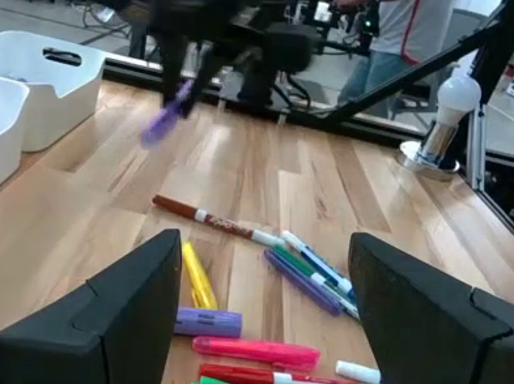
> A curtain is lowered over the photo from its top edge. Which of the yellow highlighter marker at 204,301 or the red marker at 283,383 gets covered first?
the yellow highlighter marker
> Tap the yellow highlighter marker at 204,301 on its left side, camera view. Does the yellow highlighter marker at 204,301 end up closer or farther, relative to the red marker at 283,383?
closer
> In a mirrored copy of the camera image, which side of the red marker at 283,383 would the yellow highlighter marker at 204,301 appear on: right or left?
right
